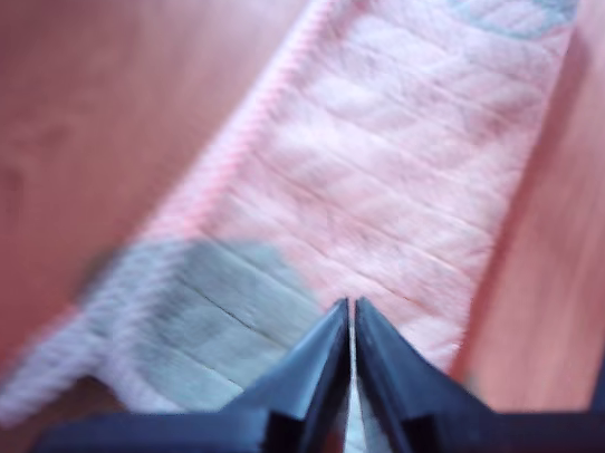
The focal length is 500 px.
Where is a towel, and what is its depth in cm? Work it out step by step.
Pixel: (363, 173)
Endpoints: (220, 134), (463, 328)
Size in pixels = √((463 − 220)² + (328 − 134)²) = 311 px
Actual size ≈ 14.5 cm
Distance from the camera = focal length × actual size / size in pixels = 500 × 14.5 / 311 = 23.3 cm
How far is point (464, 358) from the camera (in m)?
0.215
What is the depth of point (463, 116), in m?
0.259
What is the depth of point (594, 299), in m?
0.228
